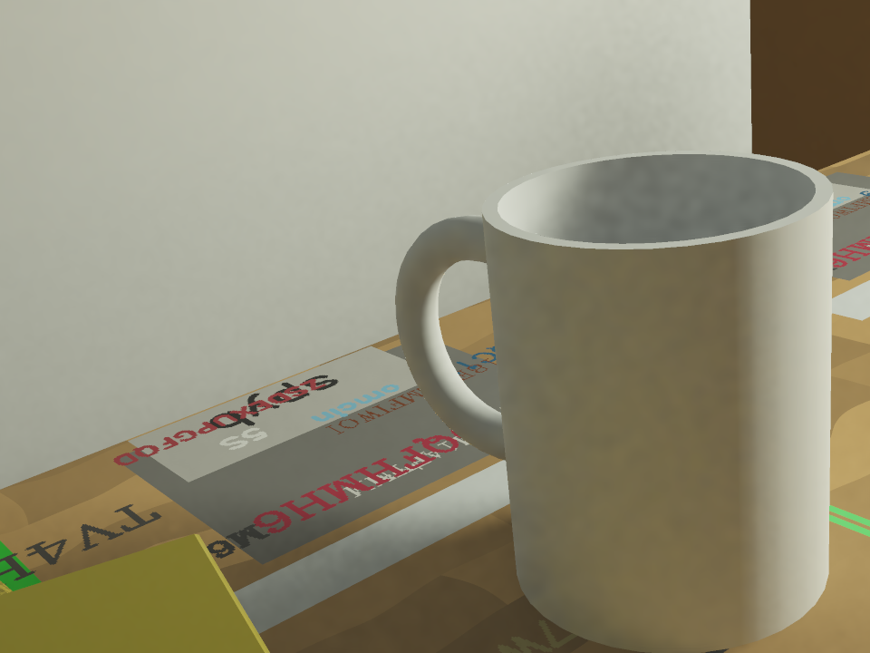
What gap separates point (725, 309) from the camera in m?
0.21

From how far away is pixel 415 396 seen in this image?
0.36 metres

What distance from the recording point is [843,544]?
0.26 metres

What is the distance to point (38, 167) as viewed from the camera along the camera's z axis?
0.51 metres

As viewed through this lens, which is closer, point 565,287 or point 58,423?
point 565,287

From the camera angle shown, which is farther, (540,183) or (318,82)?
(318,82)

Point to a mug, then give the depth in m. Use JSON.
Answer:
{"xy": [650, 388], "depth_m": 0.214}

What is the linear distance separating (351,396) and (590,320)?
158mm

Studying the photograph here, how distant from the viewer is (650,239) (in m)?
0.27

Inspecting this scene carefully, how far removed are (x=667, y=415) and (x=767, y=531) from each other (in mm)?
33

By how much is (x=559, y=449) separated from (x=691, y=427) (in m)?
0.03

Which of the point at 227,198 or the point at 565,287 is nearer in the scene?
the point at 565,287

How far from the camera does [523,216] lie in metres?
0.25

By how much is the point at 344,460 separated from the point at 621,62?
44.7 cm

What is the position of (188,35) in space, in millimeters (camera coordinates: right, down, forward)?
(-108, -127, 536)

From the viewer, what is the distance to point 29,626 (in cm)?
14.2

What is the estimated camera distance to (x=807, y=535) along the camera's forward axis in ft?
0.77

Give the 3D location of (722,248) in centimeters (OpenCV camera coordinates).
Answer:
(4.8, -1.3, 20.4)
